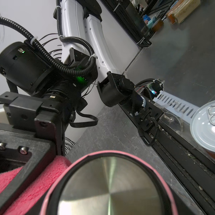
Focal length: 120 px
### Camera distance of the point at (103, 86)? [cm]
It's about 33.5 cm away.

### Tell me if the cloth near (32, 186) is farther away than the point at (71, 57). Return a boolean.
False

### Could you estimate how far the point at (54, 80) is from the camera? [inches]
The point at (54, 80) sits about 8.4 in away.

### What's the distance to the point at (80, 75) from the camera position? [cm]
I'd estimate 22.9 cm.

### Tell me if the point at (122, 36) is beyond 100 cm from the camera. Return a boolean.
False

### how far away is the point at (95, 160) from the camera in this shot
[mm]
Roughly 81 mm.

